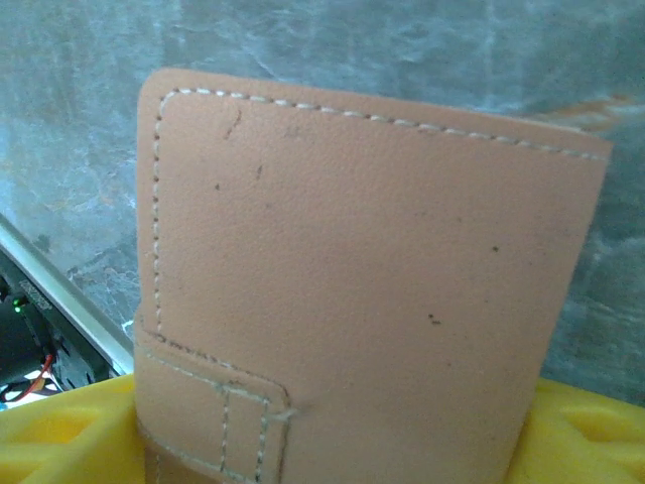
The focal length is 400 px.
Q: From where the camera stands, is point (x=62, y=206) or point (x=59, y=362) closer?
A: Point (x=62, y=206)
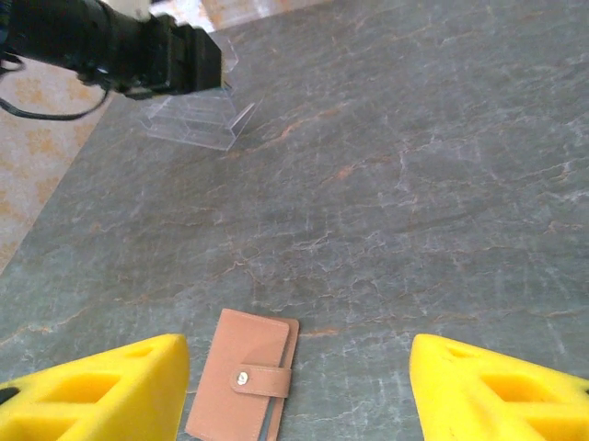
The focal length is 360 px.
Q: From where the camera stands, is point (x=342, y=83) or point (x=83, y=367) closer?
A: Point (x=83, y=367)
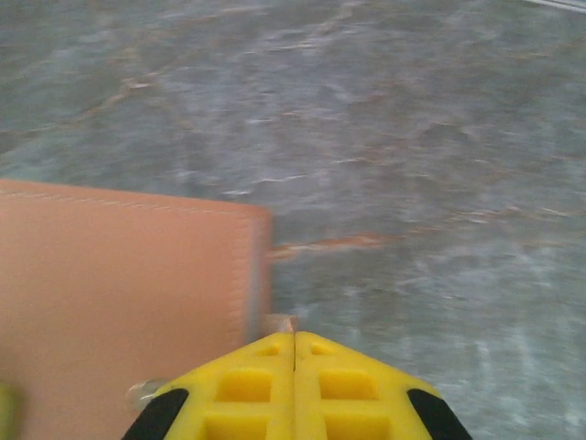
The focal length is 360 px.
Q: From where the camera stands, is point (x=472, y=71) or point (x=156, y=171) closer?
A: Point (x=472, y=71)
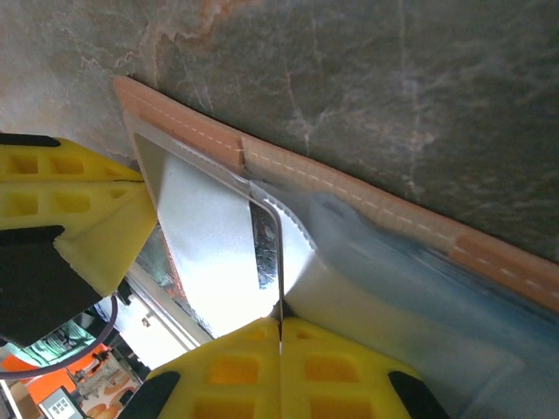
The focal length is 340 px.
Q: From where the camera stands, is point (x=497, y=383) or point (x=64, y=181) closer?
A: Point (x=497, y=383)
